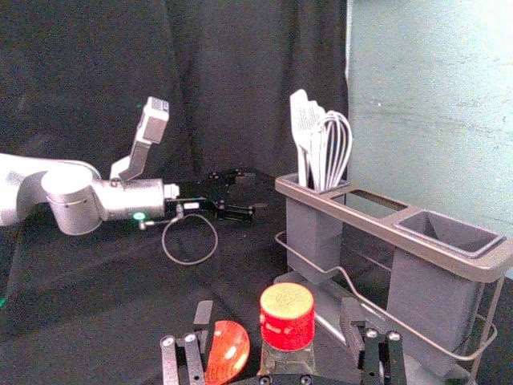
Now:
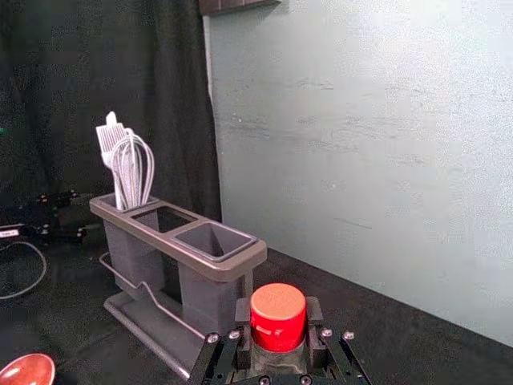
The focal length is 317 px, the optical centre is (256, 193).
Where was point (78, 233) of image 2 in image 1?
[250, 211]
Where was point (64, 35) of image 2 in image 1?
[218, 22]
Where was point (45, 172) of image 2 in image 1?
[191, 152]
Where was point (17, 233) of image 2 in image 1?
[197, 205]
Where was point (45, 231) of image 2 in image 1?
[222, 206]
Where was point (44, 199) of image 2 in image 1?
[216, 176]
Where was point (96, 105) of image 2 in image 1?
[238, 89]
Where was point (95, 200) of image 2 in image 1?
[281, 179]
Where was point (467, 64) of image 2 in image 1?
out of view
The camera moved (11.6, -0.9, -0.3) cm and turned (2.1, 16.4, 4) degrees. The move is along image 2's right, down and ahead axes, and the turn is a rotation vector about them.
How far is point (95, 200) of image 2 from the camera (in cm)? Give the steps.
Same point in image 1: (281, 179)
Lens distortion: small
With the camera's turn undone = (281, 179) rotated by (-2.1, -16.4, -4) degrees = (189, 192)
Parallax in x = 189 − 95 = 94 px
Pixels from centre = 189 − 256 = -67 px
Depth = (focal length × move right − pixels from centre × move ahead) / parallax = (317 × 11.6 − (-67) × (-0.3)) / 94 = (3677.2 − 20.1) / 94 = 3657.1 / 94 = 38.9 cm
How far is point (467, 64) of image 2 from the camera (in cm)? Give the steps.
Same point in image 1: out of view, so can't triangulate
Depth ≈ 56.6 cm
